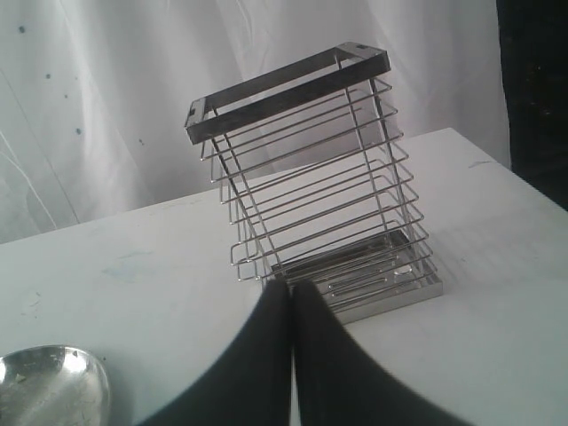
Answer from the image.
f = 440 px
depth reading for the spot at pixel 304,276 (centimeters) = 45.5
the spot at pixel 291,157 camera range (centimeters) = 78.7
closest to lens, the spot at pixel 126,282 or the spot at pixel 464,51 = spot at pixel 126,282
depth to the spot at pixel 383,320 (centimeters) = 38.4
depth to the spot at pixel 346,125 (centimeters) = 78.2
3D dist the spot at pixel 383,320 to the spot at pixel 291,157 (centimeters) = 44.6
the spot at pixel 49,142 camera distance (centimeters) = 77.0
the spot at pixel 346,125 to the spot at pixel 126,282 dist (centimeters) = 45.2
